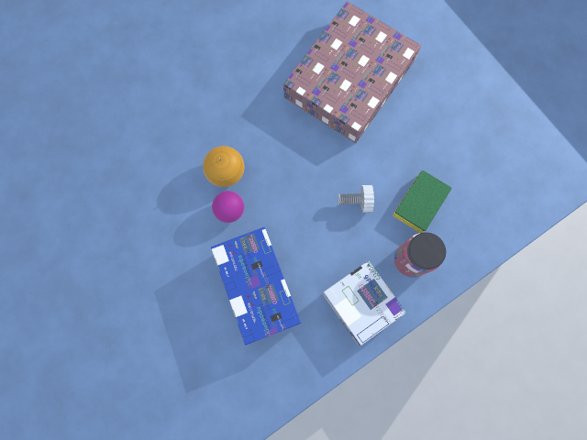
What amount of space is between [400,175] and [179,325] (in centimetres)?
48.0

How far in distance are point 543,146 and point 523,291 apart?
70.9 centimetres

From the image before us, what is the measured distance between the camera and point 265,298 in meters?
0.76

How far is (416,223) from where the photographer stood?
0.83 metres

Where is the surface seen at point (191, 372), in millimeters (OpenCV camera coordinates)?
(-173, 259, 801)

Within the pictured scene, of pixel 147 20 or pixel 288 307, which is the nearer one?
pixel 288 307

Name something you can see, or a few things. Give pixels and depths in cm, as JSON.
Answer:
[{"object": "ball", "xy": [227, 206], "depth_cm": 80.6}, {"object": "box", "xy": [255, 286], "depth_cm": 76.7}]

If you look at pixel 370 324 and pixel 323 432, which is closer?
pixel 370 324

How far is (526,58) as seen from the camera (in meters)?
0.93

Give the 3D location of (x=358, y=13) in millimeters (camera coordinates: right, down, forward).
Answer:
(121, -389, 888)

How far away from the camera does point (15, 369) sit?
0.80 metres

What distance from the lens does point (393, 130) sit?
2.937 ft

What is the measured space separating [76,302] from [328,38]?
0.66 m

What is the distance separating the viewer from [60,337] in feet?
2.67

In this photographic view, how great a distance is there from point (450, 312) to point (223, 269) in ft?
3.00

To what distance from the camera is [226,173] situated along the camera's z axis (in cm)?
81.4

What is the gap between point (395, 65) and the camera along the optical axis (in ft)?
2.83

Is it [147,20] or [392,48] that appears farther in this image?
[147,20]
